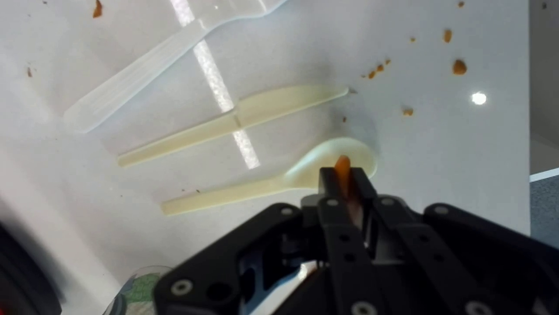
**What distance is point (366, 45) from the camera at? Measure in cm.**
Maybe 16.8 cm.

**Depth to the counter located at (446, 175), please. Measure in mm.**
About 202 mm from the camera.

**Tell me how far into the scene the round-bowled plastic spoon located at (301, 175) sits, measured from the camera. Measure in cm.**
20.2 cm or so.

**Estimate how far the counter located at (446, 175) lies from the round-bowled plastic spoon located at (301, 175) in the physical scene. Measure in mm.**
It's about 91 mm.

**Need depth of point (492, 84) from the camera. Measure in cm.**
17.5 cm, roughly.

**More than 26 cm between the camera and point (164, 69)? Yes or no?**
No.

